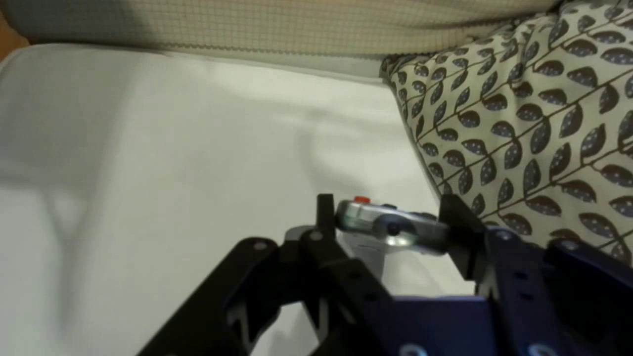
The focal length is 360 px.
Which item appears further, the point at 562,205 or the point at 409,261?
the point at 409,261

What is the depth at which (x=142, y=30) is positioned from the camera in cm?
32.6

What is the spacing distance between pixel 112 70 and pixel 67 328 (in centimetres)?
20.1

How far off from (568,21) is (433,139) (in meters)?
0.125

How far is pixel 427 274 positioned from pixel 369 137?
5.04 inches

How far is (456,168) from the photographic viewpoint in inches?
11.46

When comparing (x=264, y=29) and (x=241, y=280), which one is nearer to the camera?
(x=241, y=280)

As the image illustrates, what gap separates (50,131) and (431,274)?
0.304 metres

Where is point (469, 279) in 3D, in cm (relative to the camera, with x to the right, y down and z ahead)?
(5.8, 3.8, 13.9)

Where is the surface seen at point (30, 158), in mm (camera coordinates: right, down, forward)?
(-201, -14, 253)

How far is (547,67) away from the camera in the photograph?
0.259 m

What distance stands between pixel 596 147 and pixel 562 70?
60mm

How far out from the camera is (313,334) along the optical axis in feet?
0.800

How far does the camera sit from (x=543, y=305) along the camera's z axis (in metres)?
0.085

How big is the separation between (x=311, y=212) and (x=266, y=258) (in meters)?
0.171

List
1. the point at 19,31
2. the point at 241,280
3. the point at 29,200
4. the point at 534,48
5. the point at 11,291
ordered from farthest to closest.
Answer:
the point at 19,31, the point at 534,48, the point at 29,200, the point at 11,291, the point at 241,280

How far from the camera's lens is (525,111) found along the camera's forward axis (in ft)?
0.854

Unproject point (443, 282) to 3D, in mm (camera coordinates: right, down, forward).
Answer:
(96, 80, 280)

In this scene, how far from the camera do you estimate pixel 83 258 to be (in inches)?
9.18

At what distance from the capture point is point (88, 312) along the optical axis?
22.1 centimetres

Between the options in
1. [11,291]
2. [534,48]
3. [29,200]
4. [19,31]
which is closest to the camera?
[11,291]

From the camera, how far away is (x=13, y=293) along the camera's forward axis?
21.7cm
